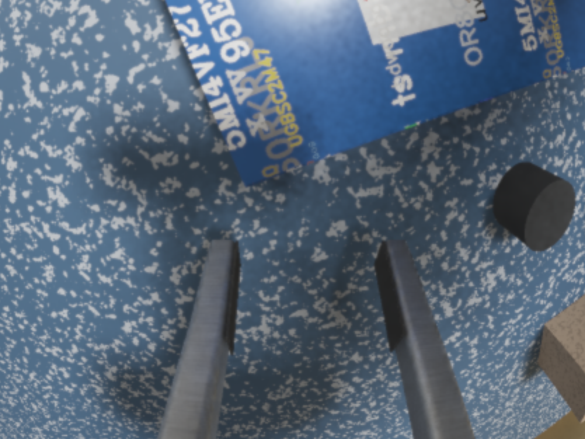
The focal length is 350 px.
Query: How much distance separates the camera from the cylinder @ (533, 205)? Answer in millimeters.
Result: 108 millimeters
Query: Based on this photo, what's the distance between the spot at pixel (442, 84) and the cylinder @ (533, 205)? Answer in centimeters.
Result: 6.2 centimeters
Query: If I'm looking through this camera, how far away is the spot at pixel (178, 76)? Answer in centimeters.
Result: 9.8 centimeters
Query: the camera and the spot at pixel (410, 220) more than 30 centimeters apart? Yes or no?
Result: no
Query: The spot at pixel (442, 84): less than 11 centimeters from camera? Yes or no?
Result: yes
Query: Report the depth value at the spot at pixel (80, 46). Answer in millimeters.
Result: 88 millimeters
